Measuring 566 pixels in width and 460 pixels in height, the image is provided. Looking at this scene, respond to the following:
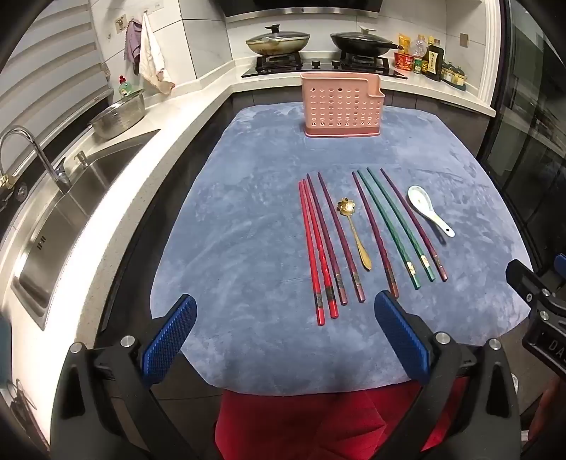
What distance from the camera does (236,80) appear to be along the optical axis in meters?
0.768

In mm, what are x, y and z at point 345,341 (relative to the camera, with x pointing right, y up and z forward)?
(70, -127, 216)

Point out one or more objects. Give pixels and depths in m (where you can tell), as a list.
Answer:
- pink perforated utensil holder (341, 104): 0.402 m
- blue cloth (248, 212): 0.348 m
- white ceramic spoon (424, 209): 0.306 m
- gold flower-bowl spoon (353, 230): 0.306 m
- stove (318, 65): 0.767 m
- steel sink (71, 212)

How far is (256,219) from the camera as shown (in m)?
0.337

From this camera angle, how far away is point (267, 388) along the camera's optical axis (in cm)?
20.0

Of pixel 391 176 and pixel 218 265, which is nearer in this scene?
pixel 218 265

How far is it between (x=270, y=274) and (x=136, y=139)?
583 mm

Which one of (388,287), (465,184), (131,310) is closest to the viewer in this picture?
(388,287)

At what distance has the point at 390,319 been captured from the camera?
0.088 metres

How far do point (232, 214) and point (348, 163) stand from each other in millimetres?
242

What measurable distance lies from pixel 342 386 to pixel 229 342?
0.142m

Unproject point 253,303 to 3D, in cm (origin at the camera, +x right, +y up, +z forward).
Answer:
(-3.8, -9.1, 25.8)

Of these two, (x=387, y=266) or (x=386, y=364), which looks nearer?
(x=386, y=364)

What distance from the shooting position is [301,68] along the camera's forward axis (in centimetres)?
79.4

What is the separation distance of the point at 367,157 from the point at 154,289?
0.460 metres

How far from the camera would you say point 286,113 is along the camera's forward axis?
22.64 inches

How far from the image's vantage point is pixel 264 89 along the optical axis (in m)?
0.754

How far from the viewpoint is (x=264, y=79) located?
0.712m
